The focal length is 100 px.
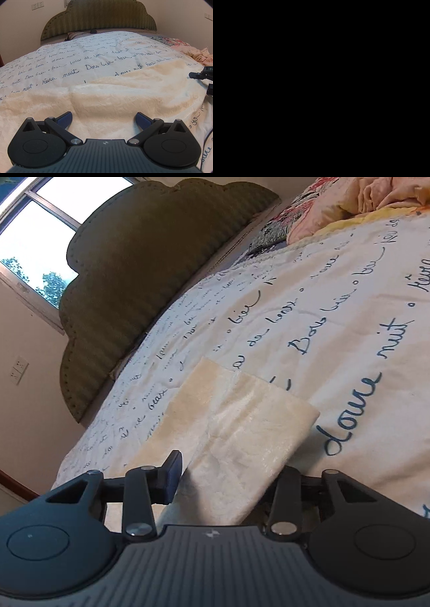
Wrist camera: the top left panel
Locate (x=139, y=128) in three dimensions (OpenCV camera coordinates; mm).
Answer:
(47, 53, 124)

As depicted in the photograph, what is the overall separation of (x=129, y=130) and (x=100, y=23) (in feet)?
4.83

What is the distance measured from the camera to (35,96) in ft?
0.51

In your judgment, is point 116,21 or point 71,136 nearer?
point 71,136

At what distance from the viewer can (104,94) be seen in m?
0.16

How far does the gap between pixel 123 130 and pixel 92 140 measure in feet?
0.23

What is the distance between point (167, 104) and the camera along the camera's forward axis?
0.16 meters

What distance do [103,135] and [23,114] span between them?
13.6cm

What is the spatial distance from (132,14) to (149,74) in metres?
1.64

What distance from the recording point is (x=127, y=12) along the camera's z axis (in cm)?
122.4

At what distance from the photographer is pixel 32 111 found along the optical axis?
0.13 m

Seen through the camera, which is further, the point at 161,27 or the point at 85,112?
the point at 161,27

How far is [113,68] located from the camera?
24.7cm

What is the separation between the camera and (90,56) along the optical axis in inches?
12.30

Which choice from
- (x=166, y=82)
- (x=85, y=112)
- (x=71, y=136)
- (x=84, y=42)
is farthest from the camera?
(x=84, y=42)

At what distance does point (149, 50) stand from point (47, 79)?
0.39 meters

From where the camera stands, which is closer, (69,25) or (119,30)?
(69,25)

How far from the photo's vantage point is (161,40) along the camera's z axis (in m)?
0.75

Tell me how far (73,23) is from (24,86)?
1.21m

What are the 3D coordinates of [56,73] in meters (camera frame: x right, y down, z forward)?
(-0.132, -0.043, 0.242)

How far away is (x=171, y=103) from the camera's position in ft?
0.51

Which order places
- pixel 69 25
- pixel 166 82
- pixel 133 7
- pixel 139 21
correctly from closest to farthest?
pixel 166 82 → pixel 69 25 → pixel 133 7 → pixel 139 21

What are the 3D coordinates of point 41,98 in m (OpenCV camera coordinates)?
(-0.114, 0.017, 0.151)
